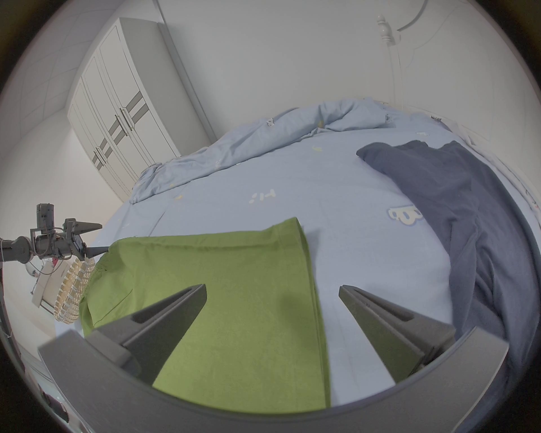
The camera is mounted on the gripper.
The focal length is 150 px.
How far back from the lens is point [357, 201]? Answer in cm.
18.6

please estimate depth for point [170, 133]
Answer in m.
0.909

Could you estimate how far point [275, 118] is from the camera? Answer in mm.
483

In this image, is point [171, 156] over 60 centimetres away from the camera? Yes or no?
Yes.

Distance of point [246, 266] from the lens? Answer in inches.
6.3

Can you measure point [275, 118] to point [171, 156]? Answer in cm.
102.8

